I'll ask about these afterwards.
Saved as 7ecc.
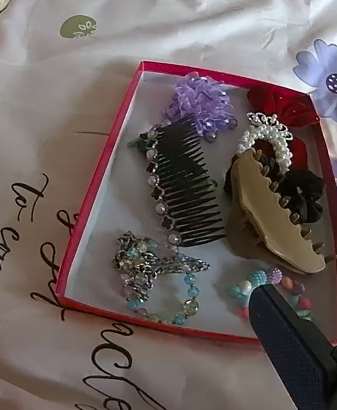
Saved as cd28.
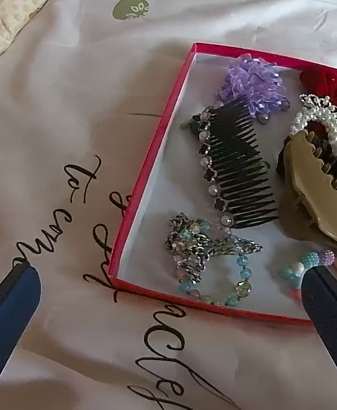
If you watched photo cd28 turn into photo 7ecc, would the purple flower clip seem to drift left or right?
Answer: left
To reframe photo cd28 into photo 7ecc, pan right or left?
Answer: right
